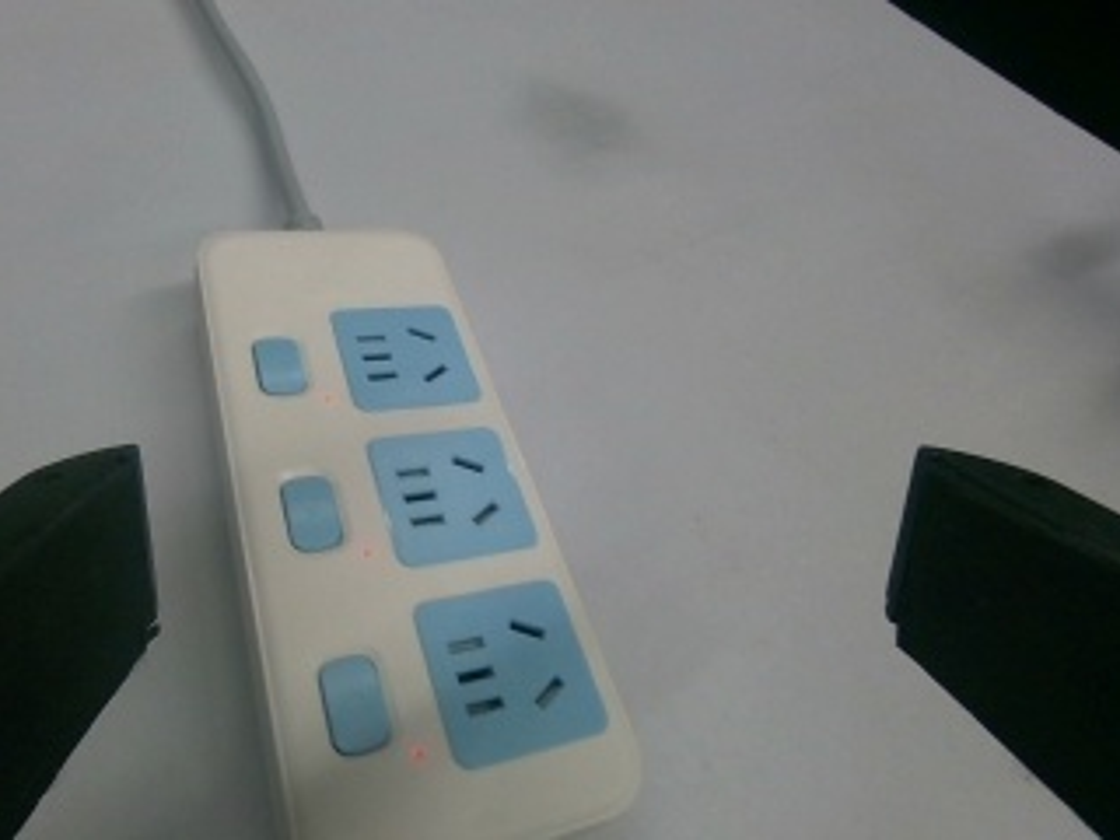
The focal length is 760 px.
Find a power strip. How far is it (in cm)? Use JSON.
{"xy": [449, 729], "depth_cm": 15.2}
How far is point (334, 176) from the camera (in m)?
0.29
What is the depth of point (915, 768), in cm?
20.3
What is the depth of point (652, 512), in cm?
23.2
